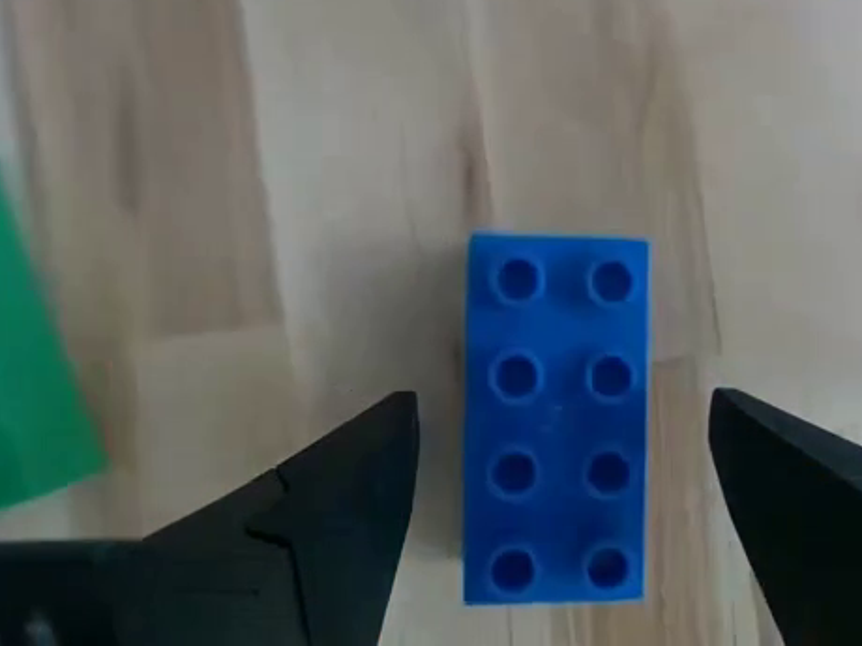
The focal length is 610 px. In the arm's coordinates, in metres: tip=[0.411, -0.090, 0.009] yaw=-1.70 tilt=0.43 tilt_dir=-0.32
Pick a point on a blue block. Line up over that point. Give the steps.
Blue block: at (559, 287)
Spot straight below the gripper: (573, 412)
Error right in the image ≈ -0.004 m
Error up in the image ≈ 0.022 m
Image right, in the arm's axes = (cos(yaw), sin(yaw)) = (cos(-1.70), sin(-1.70)) = (-0.129, -0.992)
Image up, in the arm's axes = (-sin(yaw), cos(yaw)) = (0.992, -0.129)
Move = error right × image right + error up × image up = -0.004 × (-0.129, -0.992) + 0.022 × (0.992, -0.129) = (0.022, 0.001) m
Target = tip + move = (0.411, -0.090) + (0.022, 0.001) = (0.433, -0.089) m
Distance to move = √(0.022² + 0.001²) = 0.022 m
Lined up before the move (within 0.02 m)? 0.022 ≥ 0.02, so no
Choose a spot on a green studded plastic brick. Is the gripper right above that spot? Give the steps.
Green studded plastic brick: at (0, 440)
Spot straight below the gripper: (573, 412)
Error right in the image ≈ -0.094 m
Error up in the image ≈ -0.004 m
Image right, in the arm's axes = (cos(yaw), sin(yaw)) = (cos(-1.70), sin(-1.70)) = (-0.129, -0.992)
Image up, in the arm's axes = (-sin(yaw), cos(yaw)) = (0.992, -0.129)
Move = error right × image right + error up × image up = -0.094 × (-0.129, -0.992) + (-0.004) × (0.992, -0.129) = (0.008, 0.094) m
Target = tip + move = (0.411, -0.090) + (0.008, 0.094) = (0.419, 0.004) m
Distance to move = √(0.008² + 0.094²) = 0.094 m
Lined up (within 0.02 m)? 0.094 ≥ 0.02, so no
